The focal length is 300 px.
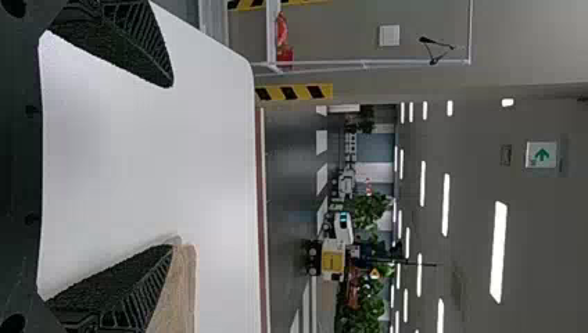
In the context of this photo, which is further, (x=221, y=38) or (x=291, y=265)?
(x=291, y=265)

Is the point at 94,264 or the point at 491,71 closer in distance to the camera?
the point at 94,264

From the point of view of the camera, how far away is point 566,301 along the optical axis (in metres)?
2.532

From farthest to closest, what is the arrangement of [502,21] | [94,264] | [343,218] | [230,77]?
[343,218], [502,21], [230,77], [94,264]

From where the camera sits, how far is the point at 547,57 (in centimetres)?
171.0

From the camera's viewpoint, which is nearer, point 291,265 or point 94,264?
point 94,264

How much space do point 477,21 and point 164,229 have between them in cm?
211.9

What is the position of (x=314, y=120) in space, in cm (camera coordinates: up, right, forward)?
(95.9, 42.4, 638.4)

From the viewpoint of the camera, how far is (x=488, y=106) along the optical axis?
412.8cm

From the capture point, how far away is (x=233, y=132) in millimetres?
466

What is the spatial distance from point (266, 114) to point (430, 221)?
601.6 cm

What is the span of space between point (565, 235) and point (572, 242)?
0.324ft

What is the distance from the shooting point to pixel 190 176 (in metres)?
0.361

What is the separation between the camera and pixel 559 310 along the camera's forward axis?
2.623 metres

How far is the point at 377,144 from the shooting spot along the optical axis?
13.998 m

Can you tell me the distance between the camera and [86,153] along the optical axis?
0.230 meters

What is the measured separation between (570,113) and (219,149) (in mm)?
3193

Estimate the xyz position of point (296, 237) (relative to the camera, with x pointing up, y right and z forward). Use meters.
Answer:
(-1.146, 0.031, 4.741)

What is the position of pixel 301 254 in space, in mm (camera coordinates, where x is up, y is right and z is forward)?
(-1556, 131, 5229)

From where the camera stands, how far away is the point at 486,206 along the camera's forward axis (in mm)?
4212

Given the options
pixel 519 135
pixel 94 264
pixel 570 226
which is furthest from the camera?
pixel 519 135

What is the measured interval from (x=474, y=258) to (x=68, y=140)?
5459 millimetres

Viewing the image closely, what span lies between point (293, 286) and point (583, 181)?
3.649 m
